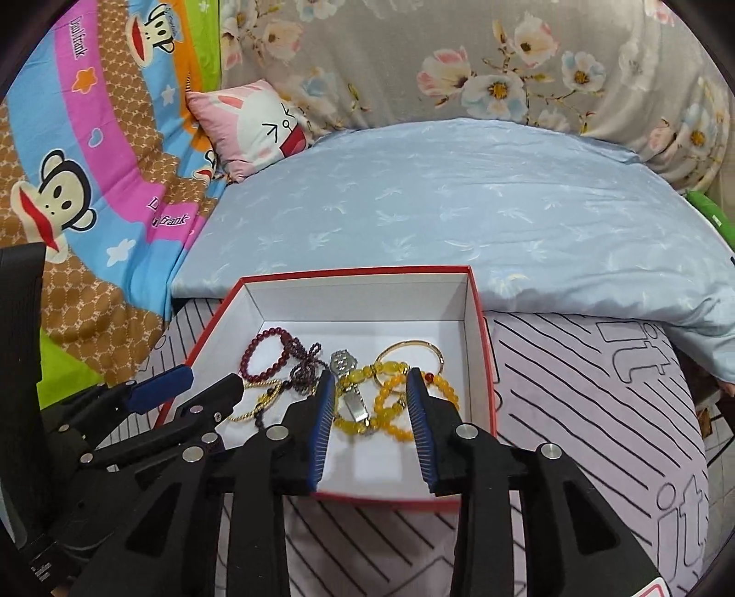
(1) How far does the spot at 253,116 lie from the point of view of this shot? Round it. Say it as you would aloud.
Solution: Sixty-five centimetres.
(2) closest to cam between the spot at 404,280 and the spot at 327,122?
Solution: The spot at 404,280.
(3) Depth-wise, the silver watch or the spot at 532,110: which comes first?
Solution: The silver watch.
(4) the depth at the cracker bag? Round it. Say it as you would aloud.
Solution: Not in frame.
